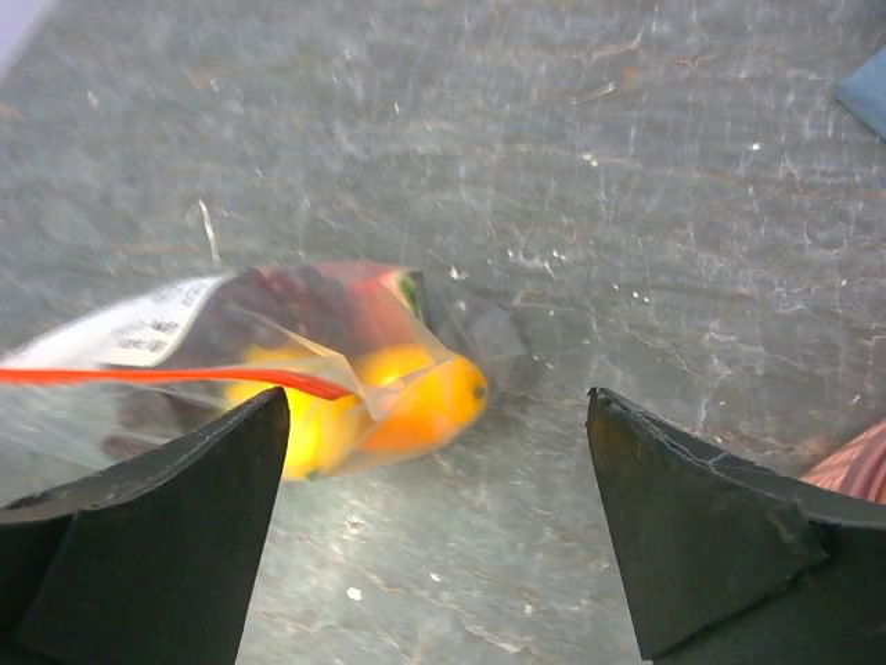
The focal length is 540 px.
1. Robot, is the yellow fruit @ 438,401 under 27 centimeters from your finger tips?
Yes.
